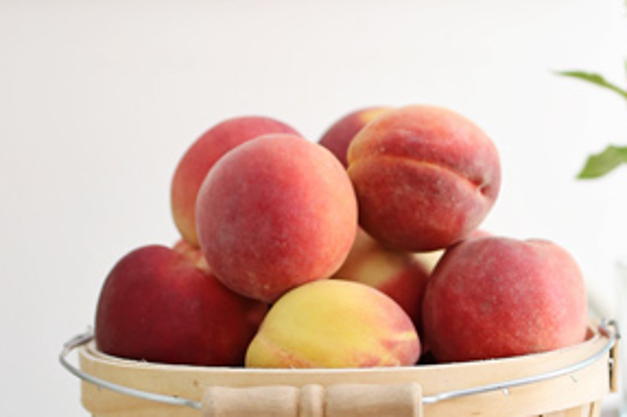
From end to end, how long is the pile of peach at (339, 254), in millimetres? 195 millimetres
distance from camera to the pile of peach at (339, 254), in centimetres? 87.0 centimetres
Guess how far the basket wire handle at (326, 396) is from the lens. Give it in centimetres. 81.0 centimetres
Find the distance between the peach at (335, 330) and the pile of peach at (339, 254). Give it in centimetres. 4.5 centimetres
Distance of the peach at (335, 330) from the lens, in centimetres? 83.9 centimetres
